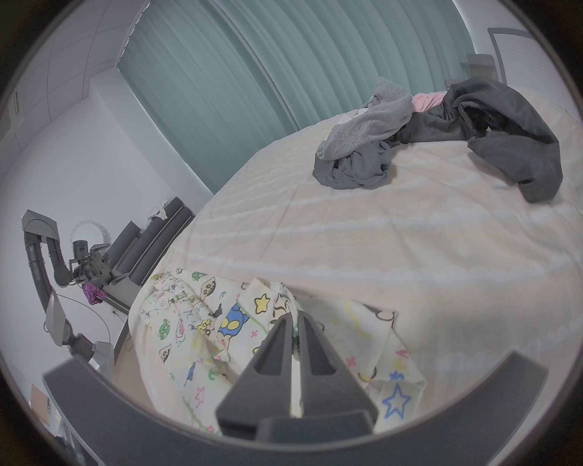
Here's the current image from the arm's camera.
Query: hey which is further back, the spot at 357,220 or the spot at 321,204
Reply in plain English.
Result: Checking the spot at 357,220 against the spot at 321,204, the farther from the camera turns out to be the spot at 321,204.
Query: What depth does the camera see the spot at 405,224 at? In cm, please. Reply in plain English.
Result: The photo places the spot at 405,224 at a depth of 16.7 cm.
Query: Who is nearer to the camera, the spot at 294,127 or the spot at 173,316? Reply in plain English.
Result: Of the spot at 294,127 and the spot at 173,316, the camera is closer to the spot at 173,316.
Query: What's the range from the camera to the spot at 435,213? In cm, please. Reply in plain English.
Result: Looking through the camera, the spot at 435,213 is about 15.1 cm away.
Query: Estimate how far the spot at 435,213 lies from the spot at 173,316 in the physical scene. In cm, please. Reply in plain English.
Result: A string stretched from the spot at 173,316 to the spot at 435,213 would measure 46.0 cm.
Query: Depth estimate for the spot at 294,106, please. In cm, please. Reply in plain English.
Result: The depth at the spot at 294,106 is 111.7 cm.
